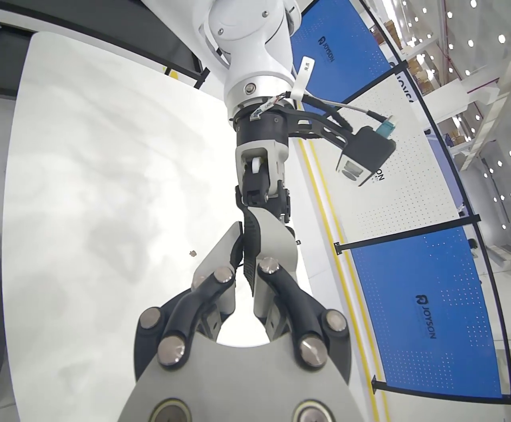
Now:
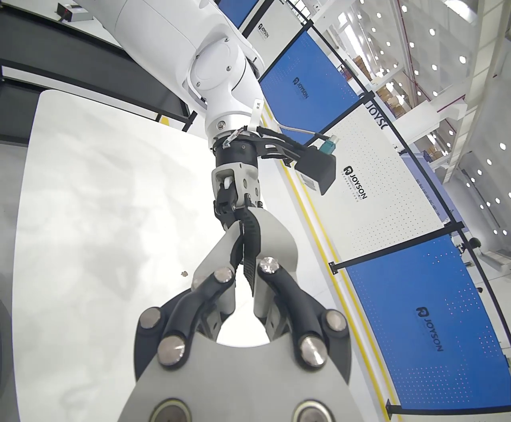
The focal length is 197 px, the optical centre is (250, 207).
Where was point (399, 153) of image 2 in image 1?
[425, 134]
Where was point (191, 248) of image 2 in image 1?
[201, 225]
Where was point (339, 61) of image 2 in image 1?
[372, 22]
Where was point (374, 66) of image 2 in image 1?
[406, 34]
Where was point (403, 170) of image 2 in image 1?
[428, 152]
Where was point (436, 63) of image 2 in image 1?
[474, 39]
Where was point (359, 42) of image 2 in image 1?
[392, 5]
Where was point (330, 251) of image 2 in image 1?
[336, 231]
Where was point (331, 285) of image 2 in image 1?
[333, 264]
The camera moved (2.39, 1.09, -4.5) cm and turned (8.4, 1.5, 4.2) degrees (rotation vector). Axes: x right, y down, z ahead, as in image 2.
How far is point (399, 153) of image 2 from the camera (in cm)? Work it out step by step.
Match in image 1: (425, 134)
Lens distortion: too large to triangulate
Depth ≈ 132.9 cm
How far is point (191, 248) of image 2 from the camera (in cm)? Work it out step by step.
Match in image 1: (201, 225)
Lens distortion: small
With the camera's turn undone = (201, 225) rotated by (-8.4, -1.5, -4.2) degrees = (197, 259)
Parallax in y = 259 − 248 = 11 px
Pixels from centre = 259 − 207 = 52 px
Depth = (focal length × move down − pixels from centre × move ahead) / parallax = (197 × 1.09 − 52 × (-4.5)) / 11 = (214.73 − (-234)) / 11 = 448.73 / 11 = 40.8 cm
